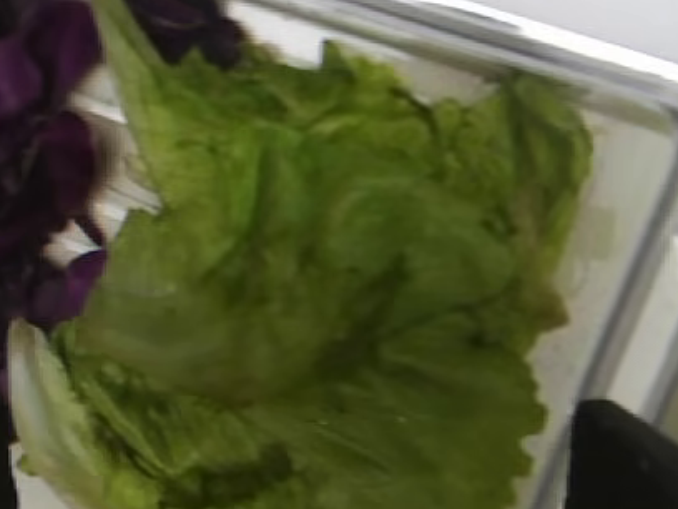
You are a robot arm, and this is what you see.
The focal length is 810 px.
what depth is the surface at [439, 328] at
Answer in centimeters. The surface at [439, 328] sits about 15.1cm away.
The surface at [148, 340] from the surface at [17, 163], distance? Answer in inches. Just about 2.0in.
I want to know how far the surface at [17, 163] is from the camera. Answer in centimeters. Looks like 17.5cm.
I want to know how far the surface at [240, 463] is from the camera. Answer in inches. Somewhere near 7.2in.
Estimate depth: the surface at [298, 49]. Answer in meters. 0.172m from the camera.
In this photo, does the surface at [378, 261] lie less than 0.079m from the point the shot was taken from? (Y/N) N
